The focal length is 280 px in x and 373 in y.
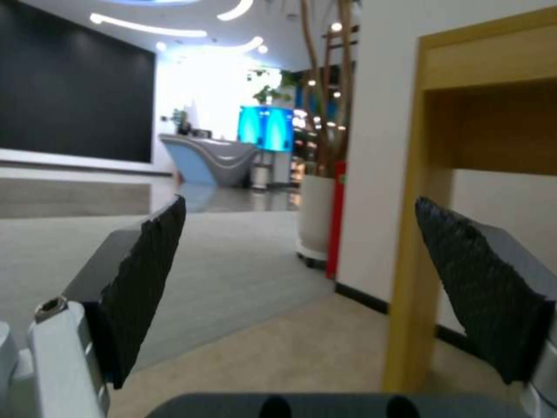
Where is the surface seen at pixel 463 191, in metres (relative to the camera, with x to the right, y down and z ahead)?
(0.801, -0.058, 1.241)

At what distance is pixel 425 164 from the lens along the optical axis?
0.744 meters

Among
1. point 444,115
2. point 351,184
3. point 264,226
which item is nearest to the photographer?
point 444,115

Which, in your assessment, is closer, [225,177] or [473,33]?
[473,33]

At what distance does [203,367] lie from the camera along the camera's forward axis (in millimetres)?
901

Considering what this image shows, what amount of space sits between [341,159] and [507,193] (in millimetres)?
1107

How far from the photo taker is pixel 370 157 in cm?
151.9

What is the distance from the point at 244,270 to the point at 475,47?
147.3cm

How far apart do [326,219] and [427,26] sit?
103.1 centimetres

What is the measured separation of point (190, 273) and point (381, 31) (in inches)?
57.43

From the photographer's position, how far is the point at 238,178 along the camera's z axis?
7.334 m

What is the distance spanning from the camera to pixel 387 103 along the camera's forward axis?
1458mm

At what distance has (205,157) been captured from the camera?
690.3cm

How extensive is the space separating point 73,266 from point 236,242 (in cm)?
114.1

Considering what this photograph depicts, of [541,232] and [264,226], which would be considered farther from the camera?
[264,226]

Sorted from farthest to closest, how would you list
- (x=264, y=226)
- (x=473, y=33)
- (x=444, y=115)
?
(x=264, y=226) → (x=444, y=115) → (x=473, y=33)

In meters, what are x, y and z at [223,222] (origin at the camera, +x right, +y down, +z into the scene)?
(-0.639, 0.115, 3.156)

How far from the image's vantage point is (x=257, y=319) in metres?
1.235

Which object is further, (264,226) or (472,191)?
(264,226)

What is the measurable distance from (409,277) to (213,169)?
21.631 ft

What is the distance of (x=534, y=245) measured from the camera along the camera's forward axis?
1083mm

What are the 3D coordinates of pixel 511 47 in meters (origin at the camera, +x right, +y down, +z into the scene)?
(0.472, -0.248, 0.580)

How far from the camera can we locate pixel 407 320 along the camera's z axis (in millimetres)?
766
